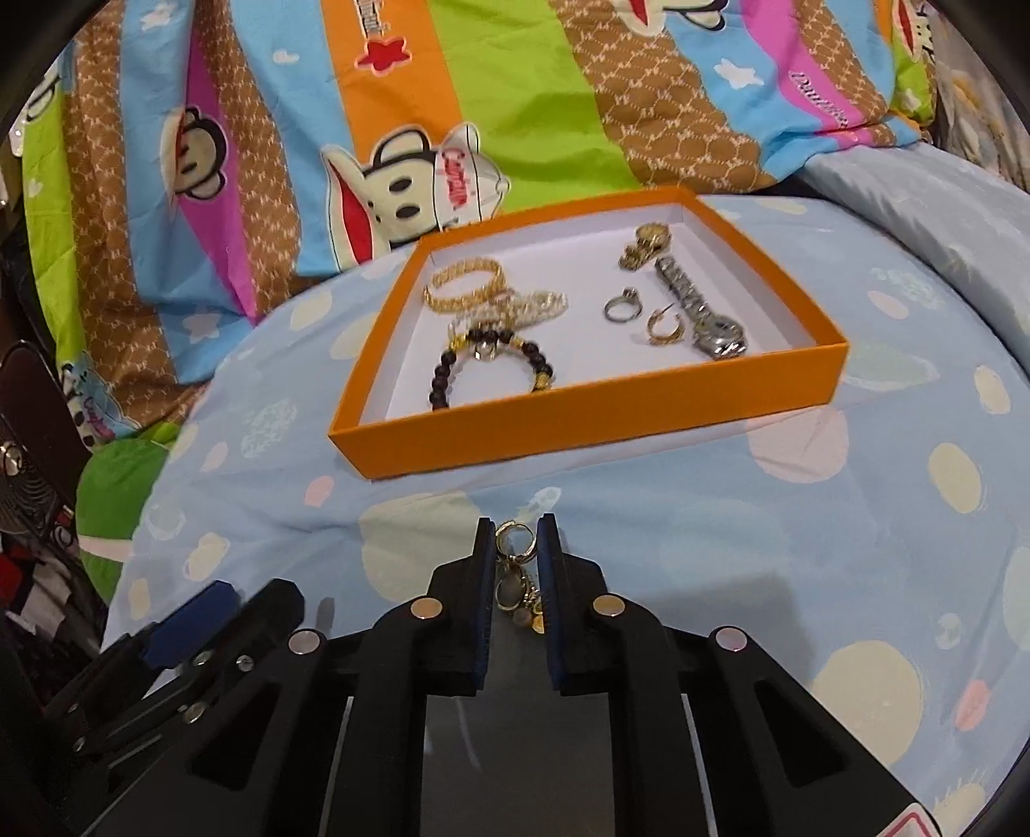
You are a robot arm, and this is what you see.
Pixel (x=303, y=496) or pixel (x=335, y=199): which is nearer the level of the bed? Pixel (x=303, y=496) is lower.
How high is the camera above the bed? It's 4.8 inches up.
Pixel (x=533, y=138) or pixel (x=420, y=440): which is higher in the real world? It's pixel (x=533, y=138).
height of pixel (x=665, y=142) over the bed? It's 1.5 inches up.
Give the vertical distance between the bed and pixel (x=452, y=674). Its height is 2.0 inches.
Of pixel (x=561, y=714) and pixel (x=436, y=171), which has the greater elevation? Pixel (x=436, y=171) is higher.
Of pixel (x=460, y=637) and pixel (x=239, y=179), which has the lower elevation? Pixel (x=460, y=637) is lower.
